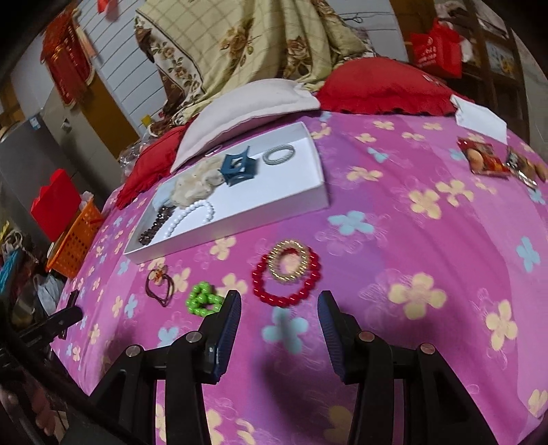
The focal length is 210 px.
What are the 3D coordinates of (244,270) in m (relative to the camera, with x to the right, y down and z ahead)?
(-0.032, 0.028, 0.215)

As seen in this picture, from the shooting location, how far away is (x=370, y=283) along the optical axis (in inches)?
6.07

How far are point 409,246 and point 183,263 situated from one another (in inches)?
10.34

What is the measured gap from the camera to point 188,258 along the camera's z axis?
0.265 m

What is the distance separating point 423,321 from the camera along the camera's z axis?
117 mm

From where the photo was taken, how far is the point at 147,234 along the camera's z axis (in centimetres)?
34.2

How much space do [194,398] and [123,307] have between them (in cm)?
31.3

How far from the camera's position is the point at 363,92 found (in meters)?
0.337

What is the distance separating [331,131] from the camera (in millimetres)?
324

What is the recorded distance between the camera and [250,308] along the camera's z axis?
18.4 centimetres

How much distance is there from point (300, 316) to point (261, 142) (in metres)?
0.321

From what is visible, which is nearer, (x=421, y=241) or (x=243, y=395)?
(x=243, y=395)

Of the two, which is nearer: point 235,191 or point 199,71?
point 235,191

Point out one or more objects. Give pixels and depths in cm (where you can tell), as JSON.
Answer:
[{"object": "white tray", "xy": [319, 168], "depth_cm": 22.0}, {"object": "gold ring-shaped band", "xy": [289, 258]}, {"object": "white bead bracelet", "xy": [192, 214]}, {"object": "white box", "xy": [274, 188], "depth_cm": 28.5}, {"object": "brown cord hair tie", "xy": [159, 284]}, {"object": "red bead bracelet", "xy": [281, 301]}]

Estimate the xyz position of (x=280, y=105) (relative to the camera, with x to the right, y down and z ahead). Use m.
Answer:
(0.010, -0.313, 0.406)

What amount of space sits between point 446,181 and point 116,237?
69.4cm

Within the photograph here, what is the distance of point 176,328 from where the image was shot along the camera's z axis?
200 millimetres

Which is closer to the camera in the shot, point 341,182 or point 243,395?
point 243,395
